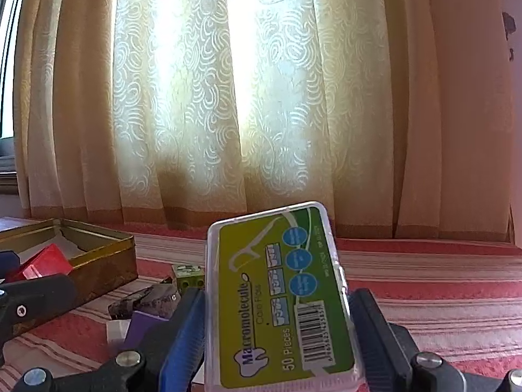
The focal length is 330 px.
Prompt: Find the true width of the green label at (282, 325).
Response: Approximately 4.2cm.

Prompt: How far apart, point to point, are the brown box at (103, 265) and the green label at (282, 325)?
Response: Approximately 29.0cm.

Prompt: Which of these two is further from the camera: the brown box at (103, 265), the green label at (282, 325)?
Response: The brown box.

